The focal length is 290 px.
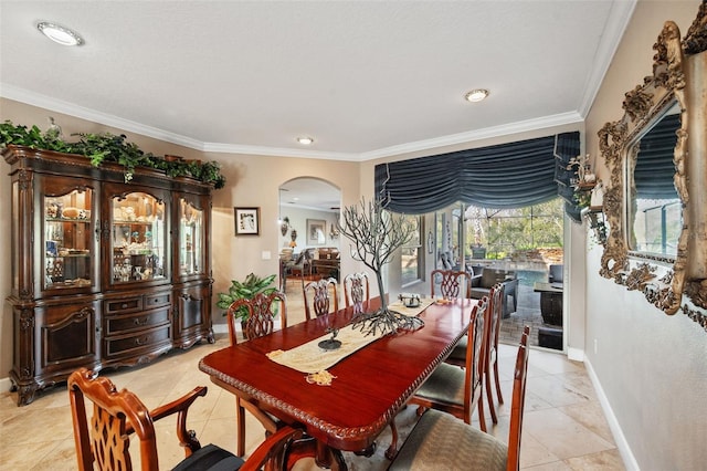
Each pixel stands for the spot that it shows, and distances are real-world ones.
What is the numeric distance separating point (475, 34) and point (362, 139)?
6.81ft

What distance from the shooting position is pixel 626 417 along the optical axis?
177cm

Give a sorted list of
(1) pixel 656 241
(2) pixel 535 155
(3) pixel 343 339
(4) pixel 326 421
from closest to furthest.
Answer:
(4) pixel 326 421 < (1) pixel 656 241 < (3) pixel 343 339 < (2) pixel 535 155

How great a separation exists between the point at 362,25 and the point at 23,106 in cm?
312

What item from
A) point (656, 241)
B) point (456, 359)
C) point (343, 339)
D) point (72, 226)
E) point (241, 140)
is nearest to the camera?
point (656, 241)

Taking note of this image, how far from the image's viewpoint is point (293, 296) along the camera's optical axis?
6.77 m

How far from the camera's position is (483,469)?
3.83 feet

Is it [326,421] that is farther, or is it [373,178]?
[373,178]

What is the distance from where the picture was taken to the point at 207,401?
243 cm

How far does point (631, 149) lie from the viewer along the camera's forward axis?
1.53 m

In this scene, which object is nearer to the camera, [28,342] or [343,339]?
[343,339]

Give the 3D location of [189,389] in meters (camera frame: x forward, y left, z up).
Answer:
(2.60, 1.47, -1.38)

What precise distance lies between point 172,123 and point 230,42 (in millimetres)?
1798

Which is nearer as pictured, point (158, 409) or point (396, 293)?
point (158, 409)

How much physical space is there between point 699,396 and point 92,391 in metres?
2.03

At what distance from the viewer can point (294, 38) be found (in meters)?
1.87

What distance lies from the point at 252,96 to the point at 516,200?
9.73ft

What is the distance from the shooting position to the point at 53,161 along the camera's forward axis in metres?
2.46

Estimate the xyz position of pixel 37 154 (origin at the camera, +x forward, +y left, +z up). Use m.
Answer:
(2.37, 2.58, 0.66)

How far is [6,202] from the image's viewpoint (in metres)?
2.52

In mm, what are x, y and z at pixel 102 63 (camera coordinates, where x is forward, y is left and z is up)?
(2145, 1851, 1265)

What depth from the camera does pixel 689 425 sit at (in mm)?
1129

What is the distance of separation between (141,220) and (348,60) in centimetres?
270
